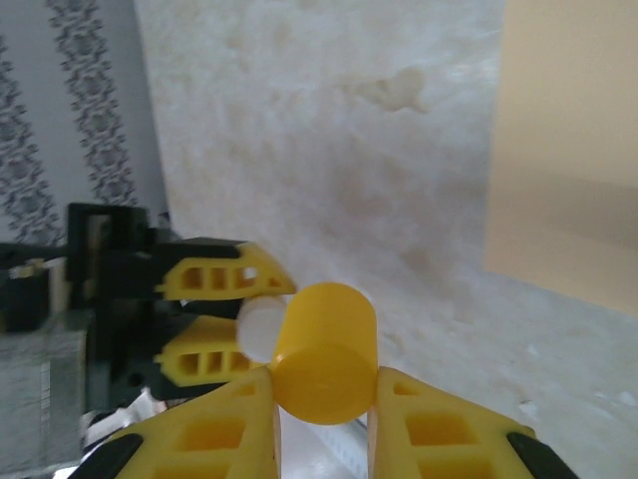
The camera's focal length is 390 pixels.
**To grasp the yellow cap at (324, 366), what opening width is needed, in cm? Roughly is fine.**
I'd say 2 centimeters.

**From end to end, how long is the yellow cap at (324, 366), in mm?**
Somewhere around 33 millimeters.

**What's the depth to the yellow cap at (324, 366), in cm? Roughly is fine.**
Its depth is about 8 centimeters.

